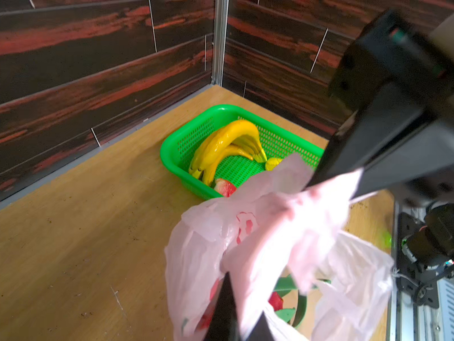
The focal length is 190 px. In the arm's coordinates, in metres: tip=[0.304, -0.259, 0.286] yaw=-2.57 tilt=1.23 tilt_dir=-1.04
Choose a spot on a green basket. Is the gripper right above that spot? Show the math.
Green basket: at (236, 168)
Where the gripper would land: (235, 284)
Offset right in the image ≈ 0.036 m
Offset up in the image ≈ 0.328 m
Image right, in the arm's axes = (cos(yaw), sin(yaw)) = (cos(-2.57), sin(-2.57)) = (-0.841, -0.541)
Image up, in the arm's axes = (-sin(yaw), cos(yaw)) = (0.541, -0.841)
Move = offset right × image right + offset up × image up = 0.036 × (-0.841, -0.541) + 0.328 × (0.541, -0.841) = (0.147, -0.295) m
New position = tip + move = (0.304, -0.259) + (0.147, -0.295) = (0.451, -0.554) m
Length of the move = √(0.147² + (-0.295)²) = 0.330 m
Lined up (within 0.02 m)? 0.330 ≥ 0.02, so no
